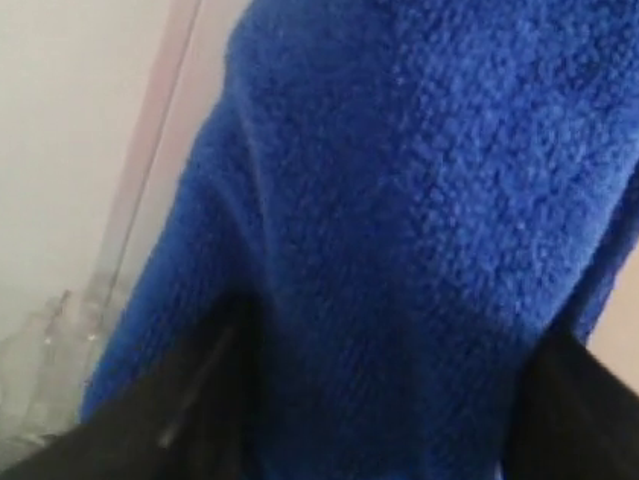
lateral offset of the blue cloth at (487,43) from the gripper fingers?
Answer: The TCP must translate sideways to align with the blue cloth, by 1.4 cm right.
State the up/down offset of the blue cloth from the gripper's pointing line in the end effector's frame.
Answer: For the arm to point straight at the blue cloth, its up/down shift in the gripper's own frame is 5.0 cm up.
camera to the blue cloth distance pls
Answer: The estimated depth of the blue cloth from the camera is 9.9 cm.
